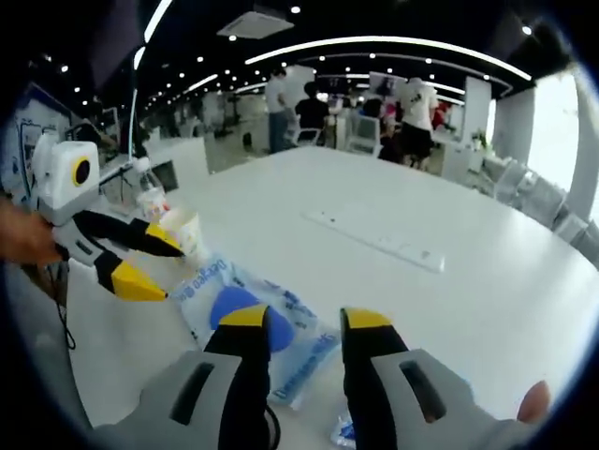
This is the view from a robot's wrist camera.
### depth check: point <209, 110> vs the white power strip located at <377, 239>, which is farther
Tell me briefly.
Point <209, 110> is further away.

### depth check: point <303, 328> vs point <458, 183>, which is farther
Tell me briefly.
Point <458, 183> is further away.

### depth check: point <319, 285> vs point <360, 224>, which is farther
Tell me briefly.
Point <360, 224> is further away.

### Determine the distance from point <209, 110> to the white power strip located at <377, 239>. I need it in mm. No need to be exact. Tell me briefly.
Straight line: 5421 mm.

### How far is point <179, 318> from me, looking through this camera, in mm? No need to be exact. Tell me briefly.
Somewhere near 205 mm.

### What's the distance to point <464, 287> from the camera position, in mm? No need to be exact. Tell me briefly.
Roughly 236 mm.

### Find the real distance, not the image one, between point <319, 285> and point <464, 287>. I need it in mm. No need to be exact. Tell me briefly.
249 mm or so.

